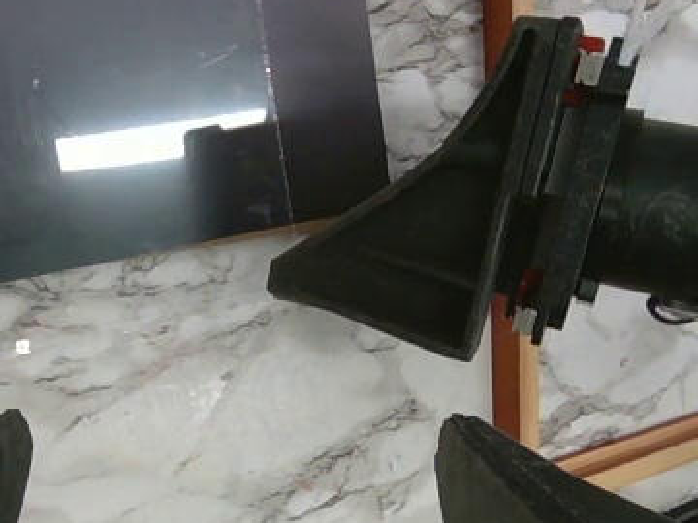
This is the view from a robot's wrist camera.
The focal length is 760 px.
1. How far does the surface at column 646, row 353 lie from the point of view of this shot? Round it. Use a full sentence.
The camera sees the surface at column 646, row 353 at a depth of 47 cm.
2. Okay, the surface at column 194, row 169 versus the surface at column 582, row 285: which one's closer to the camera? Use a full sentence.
Between the surface at column 194, row 169 and the surface at column 582, row 285, the lens is nearest to the surface at column 582, row 285.
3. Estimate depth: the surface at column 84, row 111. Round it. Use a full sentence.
The distance between the lens and the surface at column 84, row 111 is 28 cm.
